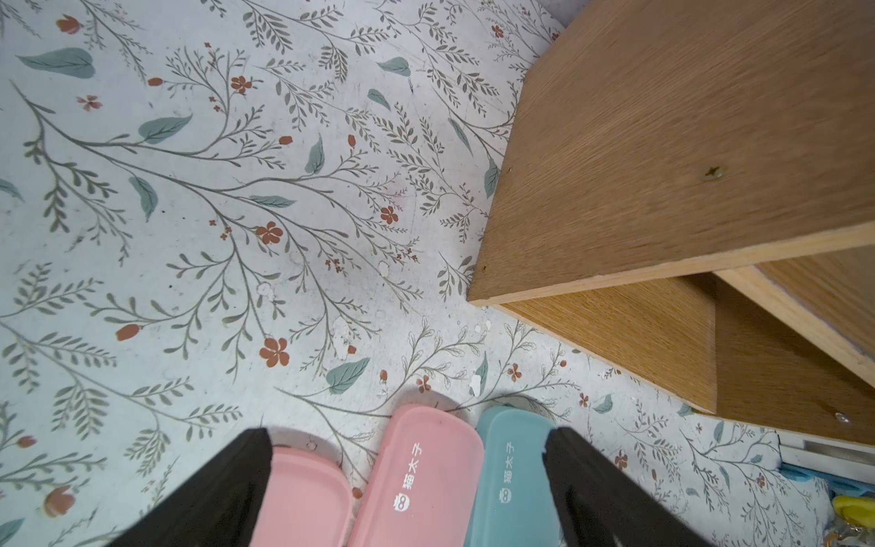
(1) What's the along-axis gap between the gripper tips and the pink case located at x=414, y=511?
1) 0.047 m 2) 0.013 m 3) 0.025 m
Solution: 1)
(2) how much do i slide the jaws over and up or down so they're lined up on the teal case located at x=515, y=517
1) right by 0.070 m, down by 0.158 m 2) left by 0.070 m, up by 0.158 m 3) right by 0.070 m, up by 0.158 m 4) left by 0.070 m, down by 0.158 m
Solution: 1)
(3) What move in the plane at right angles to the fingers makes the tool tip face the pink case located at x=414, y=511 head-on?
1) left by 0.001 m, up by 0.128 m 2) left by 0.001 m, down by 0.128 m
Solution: 2)
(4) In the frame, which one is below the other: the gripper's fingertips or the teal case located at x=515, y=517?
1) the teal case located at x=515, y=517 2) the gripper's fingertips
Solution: 1)
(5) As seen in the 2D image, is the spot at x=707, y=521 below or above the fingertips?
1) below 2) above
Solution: 1)
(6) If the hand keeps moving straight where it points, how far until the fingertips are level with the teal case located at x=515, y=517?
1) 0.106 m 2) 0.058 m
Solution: 2)
